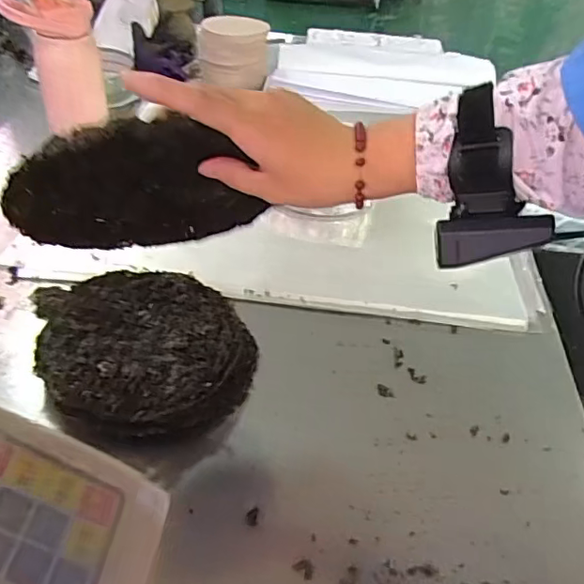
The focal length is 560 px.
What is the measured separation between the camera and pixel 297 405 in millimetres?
573

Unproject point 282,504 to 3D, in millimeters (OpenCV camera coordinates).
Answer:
(-9, 185, 487)

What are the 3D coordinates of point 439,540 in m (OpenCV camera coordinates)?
(0.124, 0.209, 0.470)

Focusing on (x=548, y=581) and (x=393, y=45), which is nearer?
(x=548, y=581)

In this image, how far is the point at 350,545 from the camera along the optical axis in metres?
0.46

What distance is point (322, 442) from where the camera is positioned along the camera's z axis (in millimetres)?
540

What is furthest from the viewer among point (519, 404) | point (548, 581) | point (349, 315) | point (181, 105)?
point (349, 315)

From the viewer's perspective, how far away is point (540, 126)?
302 mm

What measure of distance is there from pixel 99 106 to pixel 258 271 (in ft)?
1.63

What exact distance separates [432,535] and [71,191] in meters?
0.40

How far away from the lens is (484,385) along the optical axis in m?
0.61

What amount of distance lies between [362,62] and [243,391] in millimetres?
1064

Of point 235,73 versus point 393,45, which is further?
point 393,45

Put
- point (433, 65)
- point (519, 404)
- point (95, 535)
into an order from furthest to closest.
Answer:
point (433, 65), point (519, 404), point (95, 535)

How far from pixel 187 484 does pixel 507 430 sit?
1.041 ft

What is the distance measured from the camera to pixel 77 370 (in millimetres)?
552

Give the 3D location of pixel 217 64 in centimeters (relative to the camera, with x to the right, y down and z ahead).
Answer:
(-16.4, -49.9, 122.8)

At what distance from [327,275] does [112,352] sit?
29.6cm

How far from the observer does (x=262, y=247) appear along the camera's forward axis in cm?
71.2

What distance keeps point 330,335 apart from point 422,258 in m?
0.16

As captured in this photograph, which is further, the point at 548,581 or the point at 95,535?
the point at 548,581

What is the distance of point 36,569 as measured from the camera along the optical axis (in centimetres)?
22.5

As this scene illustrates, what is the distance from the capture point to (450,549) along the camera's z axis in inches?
18.31
